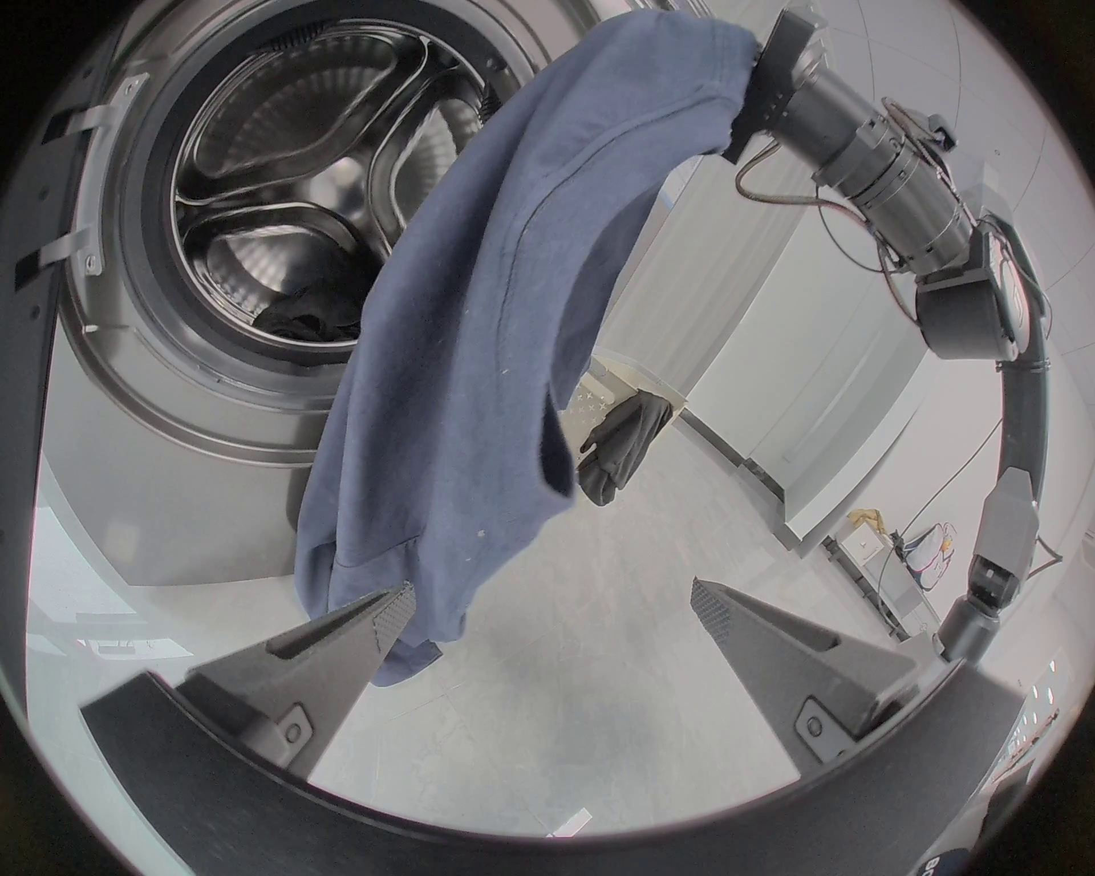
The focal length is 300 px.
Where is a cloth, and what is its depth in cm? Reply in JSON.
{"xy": [633, 424], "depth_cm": 57.5}
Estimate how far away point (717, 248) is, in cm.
122.7
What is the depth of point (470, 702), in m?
0.309
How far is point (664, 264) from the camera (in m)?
1.139
